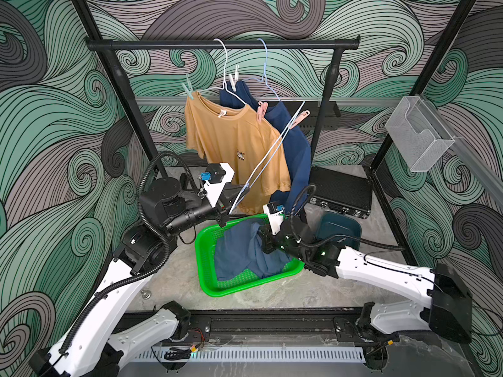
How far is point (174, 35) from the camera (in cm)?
80.1
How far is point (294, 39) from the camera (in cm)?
80.9
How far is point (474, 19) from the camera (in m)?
0.713
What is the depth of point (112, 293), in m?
0.382
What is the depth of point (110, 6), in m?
0.728
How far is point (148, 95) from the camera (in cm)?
97.0
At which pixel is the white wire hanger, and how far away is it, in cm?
(225, 87), 62.9 cm
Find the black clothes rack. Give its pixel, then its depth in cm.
(110, 47), 54.9 cm
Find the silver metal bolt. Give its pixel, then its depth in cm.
(146, 294), 80.5 cm
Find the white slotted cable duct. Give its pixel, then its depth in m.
(331, 354), 0.712 m
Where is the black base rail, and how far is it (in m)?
(317, 325), 0.764 m
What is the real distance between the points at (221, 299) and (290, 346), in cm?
26.6
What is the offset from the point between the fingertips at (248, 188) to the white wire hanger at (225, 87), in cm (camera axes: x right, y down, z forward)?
-6.5, -27.7, 7.9
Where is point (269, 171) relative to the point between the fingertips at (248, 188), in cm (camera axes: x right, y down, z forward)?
6.1, -5.1, 15.4
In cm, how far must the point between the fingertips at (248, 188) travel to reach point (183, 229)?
17.5
